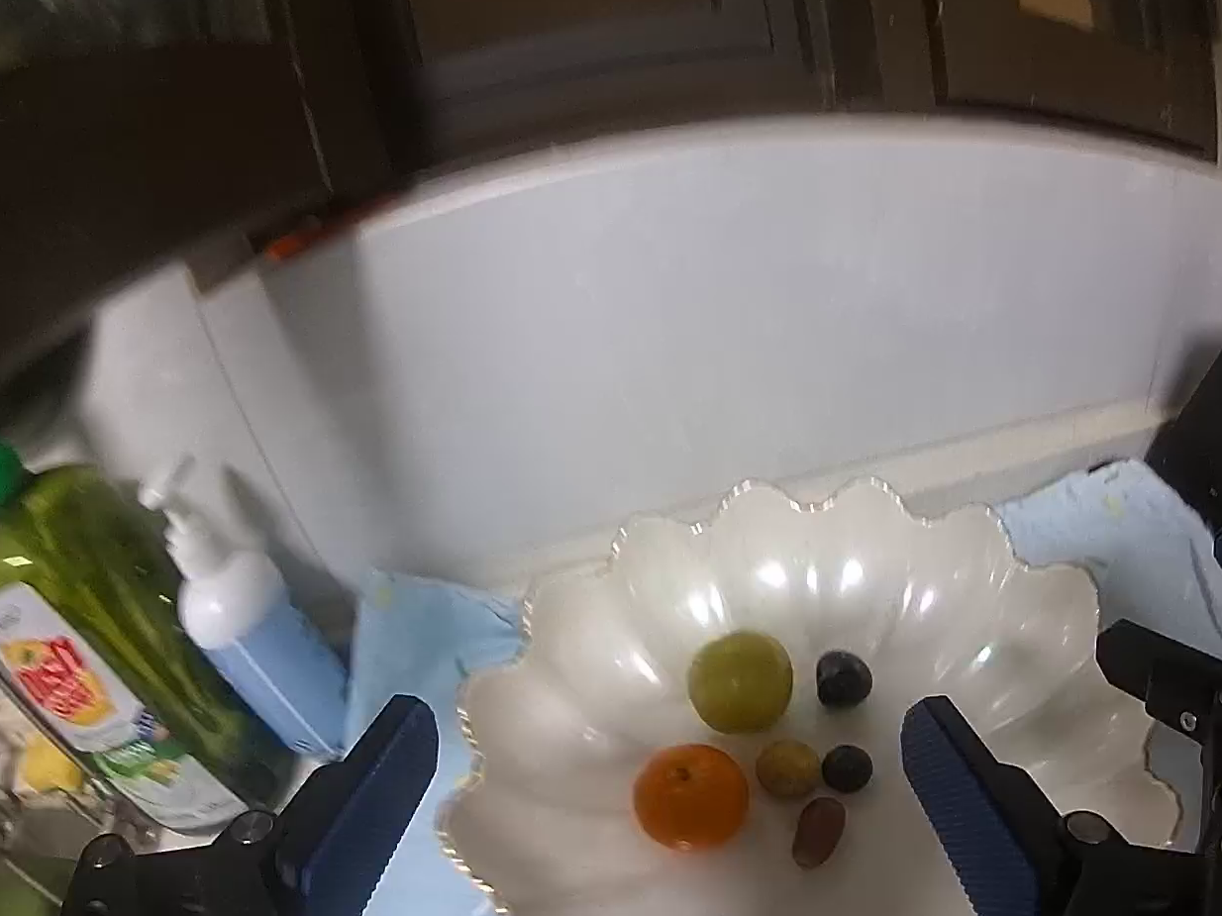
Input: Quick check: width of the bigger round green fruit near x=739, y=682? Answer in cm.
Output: 4.7 cm
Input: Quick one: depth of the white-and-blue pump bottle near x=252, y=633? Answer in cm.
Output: 23.5 cm
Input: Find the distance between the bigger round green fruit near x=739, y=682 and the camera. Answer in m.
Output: 0.252 m
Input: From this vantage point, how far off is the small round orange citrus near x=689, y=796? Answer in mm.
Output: 218 mm
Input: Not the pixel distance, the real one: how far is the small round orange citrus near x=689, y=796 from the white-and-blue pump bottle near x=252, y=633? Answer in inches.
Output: 8.3 in
